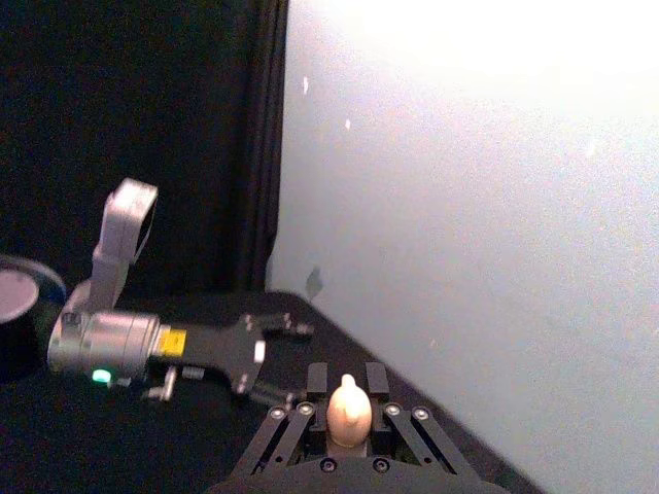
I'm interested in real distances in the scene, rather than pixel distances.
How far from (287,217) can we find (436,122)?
47.5 cm

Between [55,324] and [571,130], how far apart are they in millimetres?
510

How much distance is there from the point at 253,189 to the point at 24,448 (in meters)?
0.675

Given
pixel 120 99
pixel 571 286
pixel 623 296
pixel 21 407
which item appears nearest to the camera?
pixel 623 296

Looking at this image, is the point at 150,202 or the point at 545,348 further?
the point at 545,348

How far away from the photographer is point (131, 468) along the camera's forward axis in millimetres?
387

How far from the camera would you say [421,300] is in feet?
1.953

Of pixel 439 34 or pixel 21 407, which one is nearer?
pixel 21 407

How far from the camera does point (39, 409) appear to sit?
0.444m

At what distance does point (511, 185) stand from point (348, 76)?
403 millimetres

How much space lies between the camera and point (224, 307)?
81.4cm

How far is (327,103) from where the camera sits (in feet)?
2.632

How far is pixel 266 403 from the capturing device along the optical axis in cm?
34.4

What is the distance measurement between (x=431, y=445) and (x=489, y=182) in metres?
0.432

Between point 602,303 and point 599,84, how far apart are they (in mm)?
211

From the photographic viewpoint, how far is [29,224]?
0.789 m

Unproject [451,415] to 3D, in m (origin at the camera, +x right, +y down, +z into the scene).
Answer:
(0.168, 0.226, 0.543)

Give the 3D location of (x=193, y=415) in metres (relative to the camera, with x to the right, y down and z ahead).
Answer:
(-0.158, 0.199, 0.476)

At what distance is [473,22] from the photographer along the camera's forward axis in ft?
1.676

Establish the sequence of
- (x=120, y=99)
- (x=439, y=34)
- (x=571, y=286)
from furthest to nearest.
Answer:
(x=120, y=99) → (x=439, y=34) → (x=571, y=286)

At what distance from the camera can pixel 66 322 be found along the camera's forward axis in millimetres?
317

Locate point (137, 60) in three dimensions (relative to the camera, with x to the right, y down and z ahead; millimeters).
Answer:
(-385, -380, 816)

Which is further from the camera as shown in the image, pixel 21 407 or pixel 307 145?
pixel 307 145
